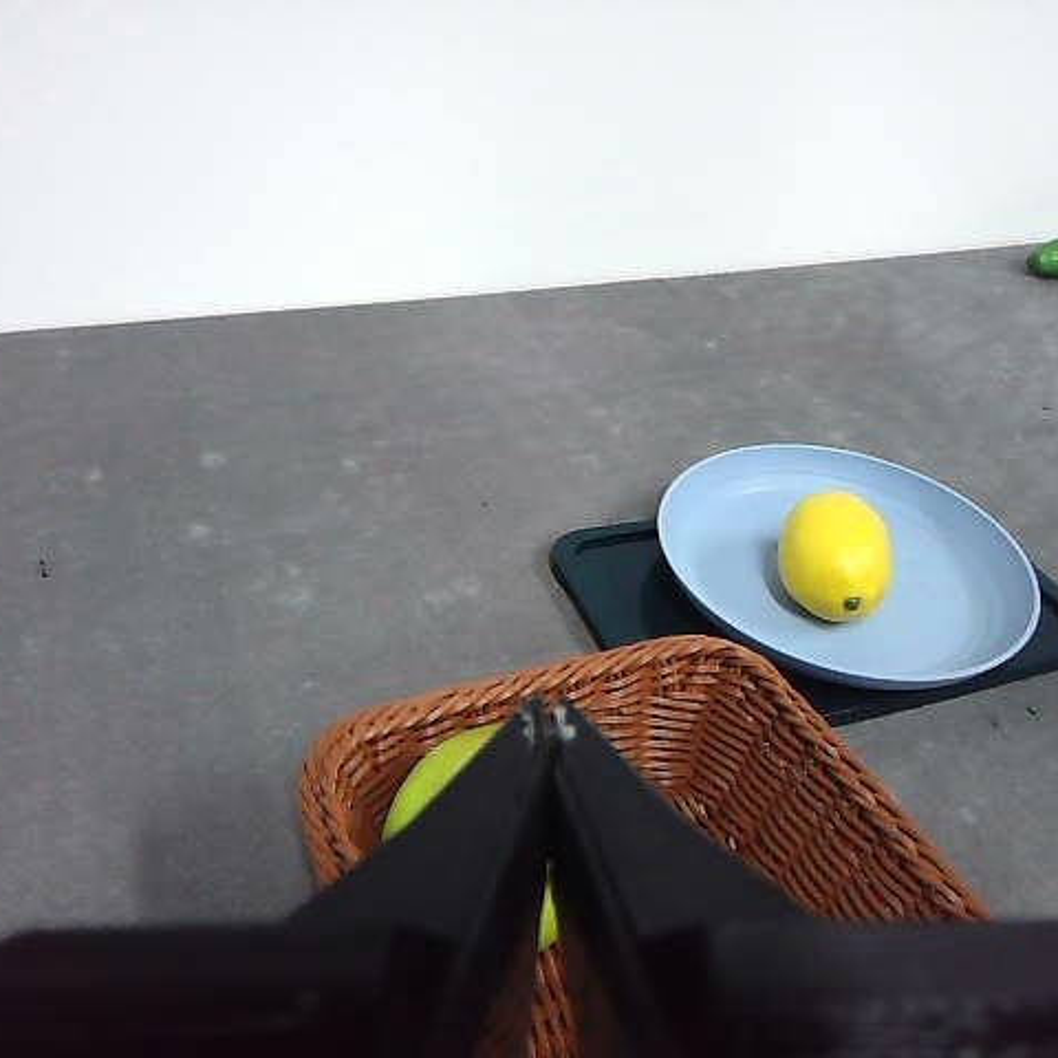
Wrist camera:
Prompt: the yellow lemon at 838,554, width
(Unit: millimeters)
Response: Around 55 mm

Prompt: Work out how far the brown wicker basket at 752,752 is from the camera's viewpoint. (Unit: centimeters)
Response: Around 40.8 cm

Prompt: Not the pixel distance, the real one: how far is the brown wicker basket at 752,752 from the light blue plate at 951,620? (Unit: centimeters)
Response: Around 19.2 cm

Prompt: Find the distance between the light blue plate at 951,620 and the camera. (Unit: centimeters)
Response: Around 54.0 cm

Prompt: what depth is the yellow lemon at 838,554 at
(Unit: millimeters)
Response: Around 498 mm

